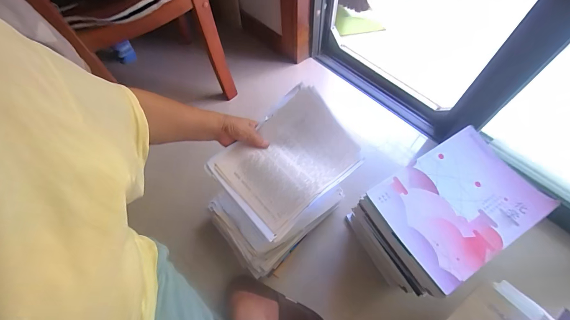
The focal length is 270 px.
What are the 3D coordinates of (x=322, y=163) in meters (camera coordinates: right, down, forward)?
(0.085, 0.008, 0.615)

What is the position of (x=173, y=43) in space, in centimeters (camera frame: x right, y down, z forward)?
(-51.2, -53.3, 125.7)

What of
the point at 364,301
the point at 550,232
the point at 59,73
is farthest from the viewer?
the point at 550,232

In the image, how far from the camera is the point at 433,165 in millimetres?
563

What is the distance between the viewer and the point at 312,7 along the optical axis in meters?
1.08

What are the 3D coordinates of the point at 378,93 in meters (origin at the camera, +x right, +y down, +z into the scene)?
(0.350, -0.250, 1.034)

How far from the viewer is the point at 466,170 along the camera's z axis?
563 millimetres

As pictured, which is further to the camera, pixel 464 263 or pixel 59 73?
pixel 464 263

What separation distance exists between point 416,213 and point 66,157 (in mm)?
528

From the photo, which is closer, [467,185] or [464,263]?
[464,263]

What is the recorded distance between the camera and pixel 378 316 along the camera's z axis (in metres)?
0.64

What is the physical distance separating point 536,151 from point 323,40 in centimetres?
86.9

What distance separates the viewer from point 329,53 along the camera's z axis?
3.658 feet

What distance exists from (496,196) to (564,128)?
624 millimetres

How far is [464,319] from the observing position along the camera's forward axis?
569 millimetres

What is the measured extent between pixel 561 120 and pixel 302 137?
888mm

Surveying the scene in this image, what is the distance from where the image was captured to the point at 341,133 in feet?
2.10

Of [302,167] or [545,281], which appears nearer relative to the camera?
[302,167]

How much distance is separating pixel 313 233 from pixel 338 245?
0.07 metres

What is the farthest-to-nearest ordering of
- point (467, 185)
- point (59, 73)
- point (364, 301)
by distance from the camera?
point (364, 301), point (467, 185), point (59, 73)

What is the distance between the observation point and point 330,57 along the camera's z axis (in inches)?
43.85

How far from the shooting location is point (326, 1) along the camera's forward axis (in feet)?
3.36

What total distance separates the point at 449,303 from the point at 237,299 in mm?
467
